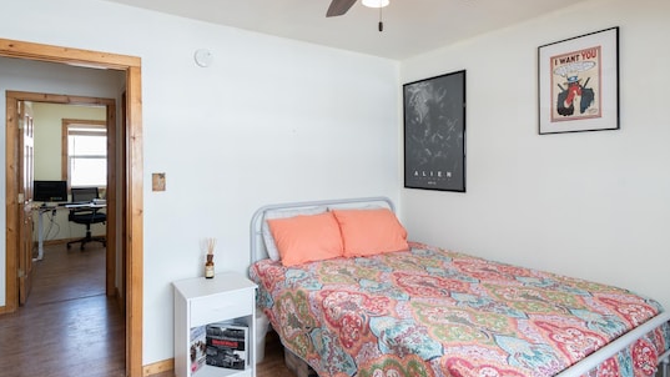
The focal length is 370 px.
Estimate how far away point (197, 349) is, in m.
2.414
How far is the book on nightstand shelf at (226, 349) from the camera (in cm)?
246.9
